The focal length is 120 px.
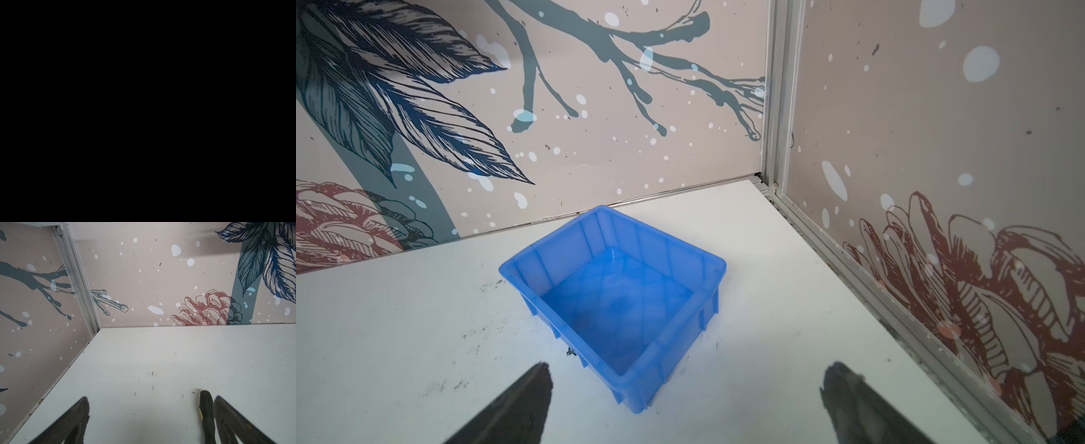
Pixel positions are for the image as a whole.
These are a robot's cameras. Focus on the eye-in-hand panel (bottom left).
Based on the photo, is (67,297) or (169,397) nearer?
(169,397)

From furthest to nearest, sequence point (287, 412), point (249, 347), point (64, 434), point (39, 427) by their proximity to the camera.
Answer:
1. point (249, 347)
2. point (39, 427)
3. point (287, 412)
4. point (64, 434)

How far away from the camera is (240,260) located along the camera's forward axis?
1.292 ft

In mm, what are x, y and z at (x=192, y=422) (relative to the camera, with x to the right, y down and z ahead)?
(77, 144, 217)

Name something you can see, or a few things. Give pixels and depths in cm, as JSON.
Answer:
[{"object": "handle", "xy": [207, 412], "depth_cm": 20.7}]

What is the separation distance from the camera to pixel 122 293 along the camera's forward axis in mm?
486

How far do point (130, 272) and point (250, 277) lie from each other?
41.4 centimetres

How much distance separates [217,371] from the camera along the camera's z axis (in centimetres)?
29.3

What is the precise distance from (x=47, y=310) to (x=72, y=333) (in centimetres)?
11.8

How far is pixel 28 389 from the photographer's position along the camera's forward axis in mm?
314

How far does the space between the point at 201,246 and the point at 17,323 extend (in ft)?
1.759

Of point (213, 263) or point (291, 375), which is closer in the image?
point (291, 375)

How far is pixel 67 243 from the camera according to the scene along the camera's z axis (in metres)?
0.391

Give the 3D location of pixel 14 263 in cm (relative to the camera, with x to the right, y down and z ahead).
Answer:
(-30.3, -14.8, 28.5)

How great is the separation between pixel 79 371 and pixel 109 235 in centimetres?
39.9

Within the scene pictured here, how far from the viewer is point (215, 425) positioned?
0.649 ft

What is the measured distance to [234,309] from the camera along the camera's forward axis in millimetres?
464

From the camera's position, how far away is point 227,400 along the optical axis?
0.783 ft
